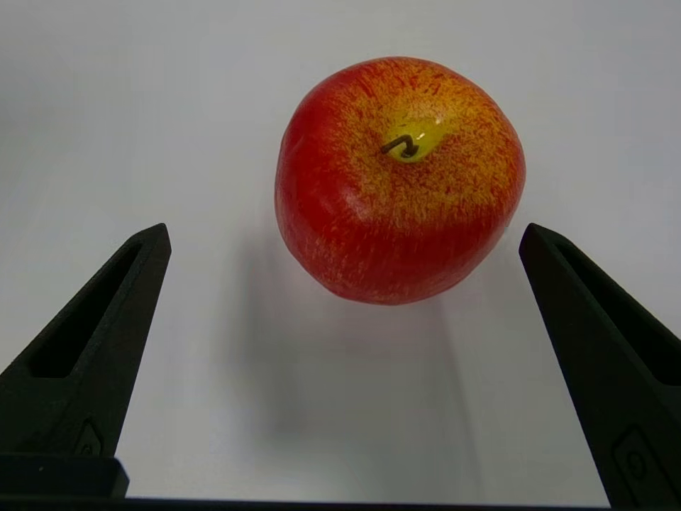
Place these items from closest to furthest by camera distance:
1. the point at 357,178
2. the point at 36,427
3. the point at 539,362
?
the point at 36,427, the point at 357,178, the point at 539,362

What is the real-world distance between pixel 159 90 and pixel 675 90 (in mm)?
269

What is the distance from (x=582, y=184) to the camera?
0.226 metres

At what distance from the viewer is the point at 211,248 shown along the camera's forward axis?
19.3cm

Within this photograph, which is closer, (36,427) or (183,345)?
(36,427)

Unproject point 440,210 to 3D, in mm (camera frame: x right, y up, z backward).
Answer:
(27, 12, -129)

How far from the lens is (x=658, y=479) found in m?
0.078

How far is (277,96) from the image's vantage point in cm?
22.9

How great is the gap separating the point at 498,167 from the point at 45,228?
0.594 ft

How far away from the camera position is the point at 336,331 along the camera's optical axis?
0.185 metres

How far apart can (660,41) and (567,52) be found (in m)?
0.056

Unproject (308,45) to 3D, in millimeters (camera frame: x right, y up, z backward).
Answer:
(-18, 113, -245)

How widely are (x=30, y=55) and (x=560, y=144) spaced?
0.274 meters

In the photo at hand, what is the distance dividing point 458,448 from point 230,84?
0.196 meters

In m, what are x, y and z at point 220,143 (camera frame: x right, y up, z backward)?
(-0.057, 0.053, -0.214)

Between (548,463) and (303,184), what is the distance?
0.449 ft

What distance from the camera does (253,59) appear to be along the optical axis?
23.7 centimetres

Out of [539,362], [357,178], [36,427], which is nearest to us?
[36,427]

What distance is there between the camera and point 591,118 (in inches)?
9.57

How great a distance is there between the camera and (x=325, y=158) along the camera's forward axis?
0.131 meters

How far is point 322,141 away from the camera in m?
0.132

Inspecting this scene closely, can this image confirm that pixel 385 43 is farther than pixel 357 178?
Yes

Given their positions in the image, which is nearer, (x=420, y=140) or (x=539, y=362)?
(x=420, y=140)
